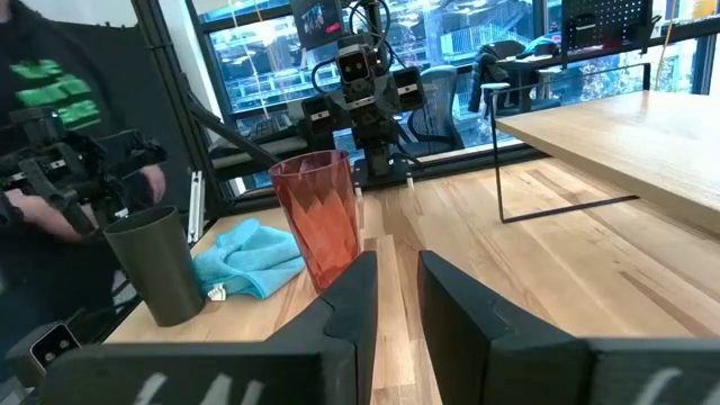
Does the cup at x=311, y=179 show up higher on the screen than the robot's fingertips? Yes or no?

Yes.

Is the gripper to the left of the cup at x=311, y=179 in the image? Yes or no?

No.

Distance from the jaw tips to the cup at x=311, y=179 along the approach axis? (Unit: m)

Around 0.256 m.

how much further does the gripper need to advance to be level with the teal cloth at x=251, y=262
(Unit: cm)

Around 33.6 cm.

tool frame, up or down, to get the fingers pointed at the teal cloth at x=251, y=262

Down.

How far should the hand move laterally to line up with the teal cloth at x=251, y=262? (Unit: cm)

Left by 16.7 cm.

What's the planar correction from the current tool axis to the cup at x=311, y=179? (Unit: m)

Left by 0.068 m, then down by 0.050 m.

